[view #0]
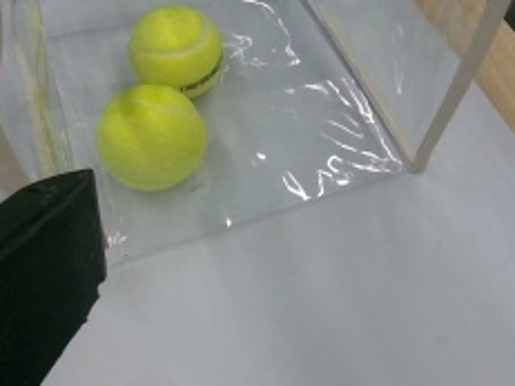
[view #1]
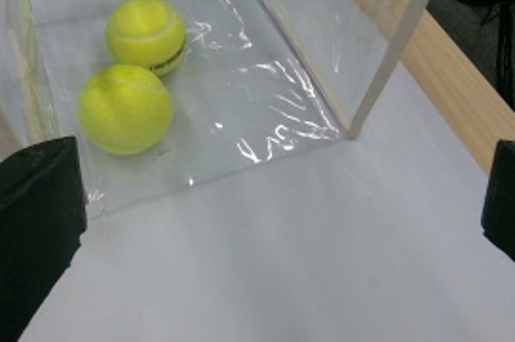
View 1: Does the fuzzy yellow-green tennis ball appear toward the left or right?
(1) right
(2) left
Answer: 2
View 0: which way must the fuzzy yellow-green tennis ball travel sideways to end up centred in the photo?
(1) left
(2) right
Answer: 2
